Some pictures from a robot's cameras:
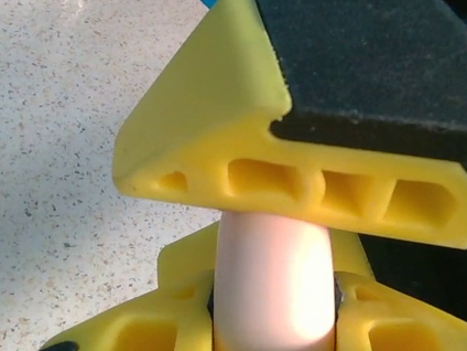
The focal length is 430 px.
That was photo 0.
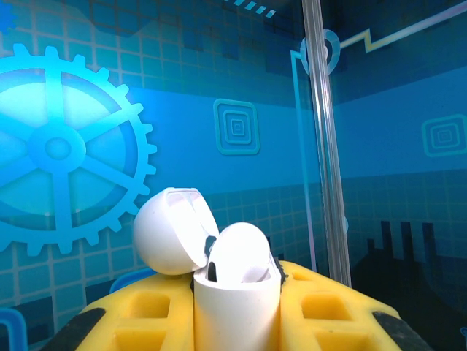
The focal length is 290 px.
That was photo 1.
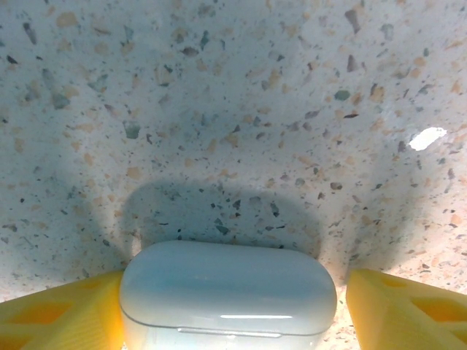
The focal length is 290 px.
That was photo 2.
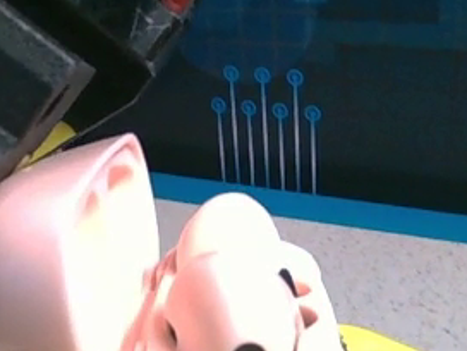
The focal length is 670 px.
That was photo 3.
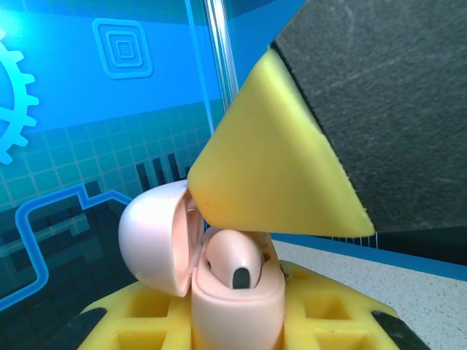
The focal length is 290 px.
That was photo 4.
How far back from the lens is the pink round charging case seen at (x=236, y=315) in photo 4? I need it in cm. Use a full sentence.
Relative to the camera, the pink round charging case seen at (x=236, y=315) in photo 4 sits at a depth of 5.1 cm.
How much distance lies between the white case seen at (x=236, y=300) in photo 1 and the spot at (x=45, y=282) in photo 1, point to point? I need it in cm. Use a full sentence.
The actual distance between the white case seen at (x=236, y=300) in photo 1 and the spot at (x=45, y=282) in photo 1 is close to 41.1 cm.
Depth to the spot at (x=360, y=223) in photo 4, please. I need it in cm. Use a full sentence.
The distance from the camera to the spot at (x=360, y=223) in photo 4 comes out to 4.5 cm.
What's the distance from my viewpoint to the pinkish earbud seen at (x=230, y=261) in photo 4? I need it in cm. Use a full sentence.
From where the picture was taken, the pinkish earbud seen at (x=230, y=261) in photo 4 is about 5.6 cm away.
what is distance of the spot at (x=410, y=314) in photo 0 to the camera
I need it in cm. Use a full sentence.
Judging by eye, the spot at (x=410, y=314) in photo 0 is 7.0 cm from the camera.
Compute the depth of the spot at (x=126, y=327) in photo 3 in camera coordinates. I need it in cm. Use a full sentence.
The spot at (x=126, y=327) in photo 3 has a depth from the camera of 6.5 cm.
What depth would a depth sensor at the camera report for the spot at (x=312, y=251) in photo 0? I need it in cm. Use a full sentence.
The distance from the camera to the spot at (x=312, y=251) in photo 0 is 6.9 cm.
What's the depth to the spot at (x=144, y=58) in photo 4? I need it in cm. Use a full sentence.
In camera coordinates, the spot at (x=144, y=58) in photo 4 has a depth of 62.2 cm.
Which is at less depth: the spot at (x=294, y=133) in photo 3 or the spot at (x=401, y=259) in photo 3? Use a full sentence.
For the spot at (x=294, y=133) in photo 3 versus the spot at (x=401, y=259) in photo 3, closer to the camera is the spot at (x=401, y=259) in photo 3.
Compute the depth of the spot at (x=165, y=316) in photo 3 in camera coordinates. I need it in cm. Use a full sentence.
The estimated depth of the spot at (x=165, y=316) in photo 3 from the camera is 6.3 cm.
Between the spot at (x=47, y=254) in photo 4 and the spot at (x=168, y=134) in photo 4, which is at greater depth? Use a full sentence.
Of the spot at (x=47, y=254) in photo 4 and the spot at (x=168, y=134) in photo 4, the one with the larger depth is the spot at (x=168, y=134) in photo 4.
